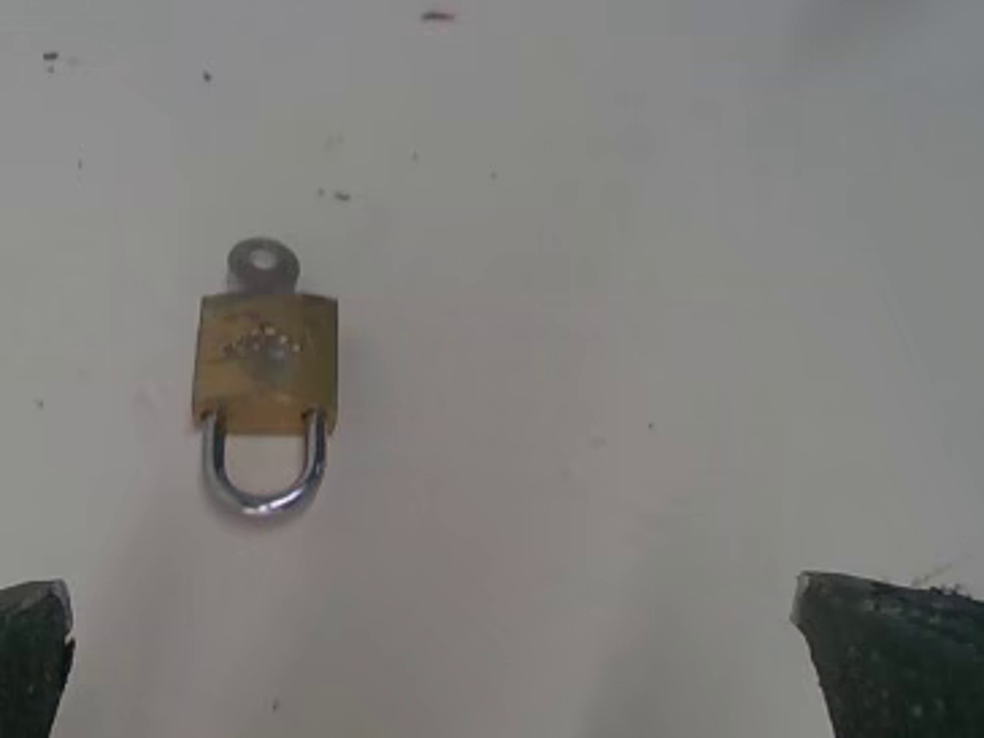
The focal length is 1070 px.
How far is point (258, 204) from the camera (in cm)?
19.9
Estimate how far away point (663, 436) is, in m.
0.176
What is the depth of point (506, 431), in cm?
17.7
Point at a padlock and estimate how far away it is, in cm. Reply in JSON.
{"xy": [266, 336], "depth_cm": 17.2}
